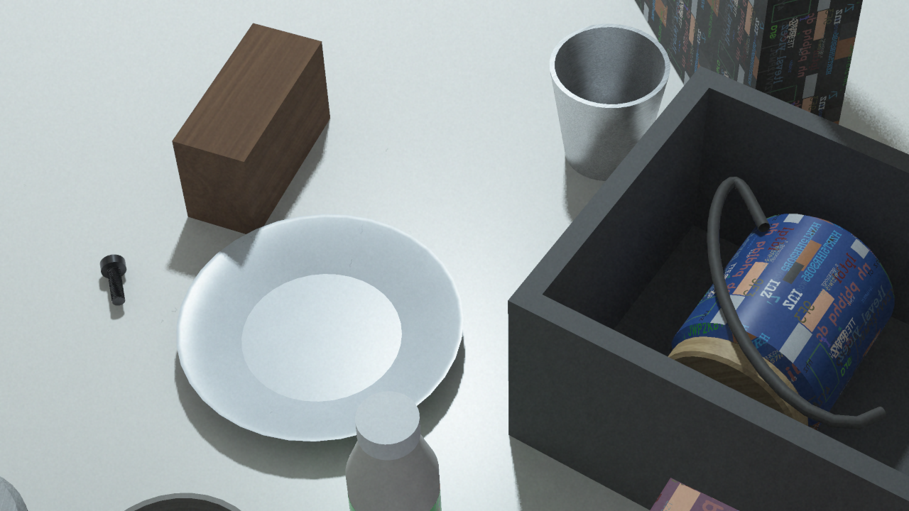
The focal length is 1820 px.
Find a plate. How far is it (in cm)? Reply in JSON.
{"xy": [317, 324], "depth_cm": 106.1}
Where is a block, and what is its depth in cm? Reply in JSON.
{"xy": [253, 129], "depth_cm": 107.5}
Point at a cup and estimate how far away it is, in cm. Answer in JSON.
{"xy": [606, 79], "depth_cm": 113.9}
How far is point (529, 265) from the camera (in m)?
1.091
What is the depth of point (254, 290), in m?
1.075
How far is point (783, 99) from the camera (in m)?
1.080
